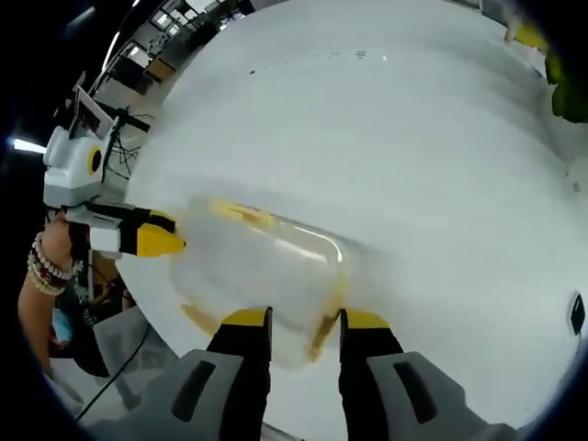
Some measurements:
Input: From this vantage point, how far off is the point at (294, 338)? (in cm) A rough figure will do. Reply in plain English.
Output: The point at (294, 338) appears at a camera distance of 19 centimetres.
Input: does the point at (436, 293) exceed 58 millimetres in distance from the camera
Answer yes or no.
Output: yes
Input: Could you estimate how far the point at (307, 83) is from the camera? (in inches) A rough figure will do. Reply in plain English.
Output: Looking through the camera, the point at (307, 83) is about 9 inches away.
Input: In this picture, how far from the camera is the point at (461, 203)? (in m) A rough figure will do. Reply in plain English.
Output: In this image, the depth of the point at (461, 203) is roughly 0.14 metres.
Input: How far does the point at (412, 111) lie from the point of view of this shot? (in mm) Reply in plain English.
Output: The camera sees the point at (412, 111) at a depth of 173 millimetres.
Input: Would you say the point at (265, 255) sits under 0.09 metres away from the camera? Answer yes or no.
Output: no
